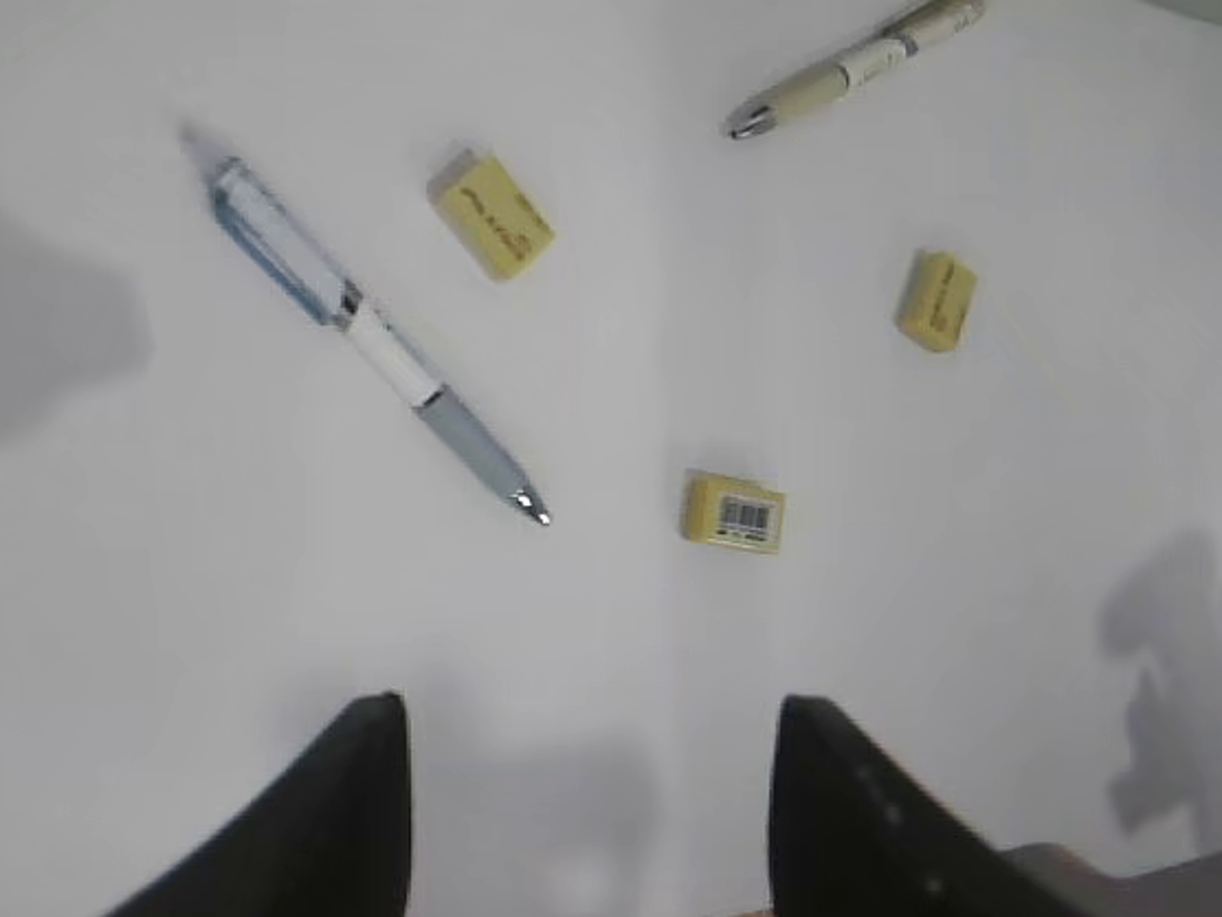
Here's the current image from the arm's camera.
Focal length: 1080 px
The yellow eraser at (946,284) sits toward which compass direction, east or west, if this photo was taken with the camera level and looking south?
west
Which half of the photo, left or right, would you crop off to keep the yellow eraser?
left
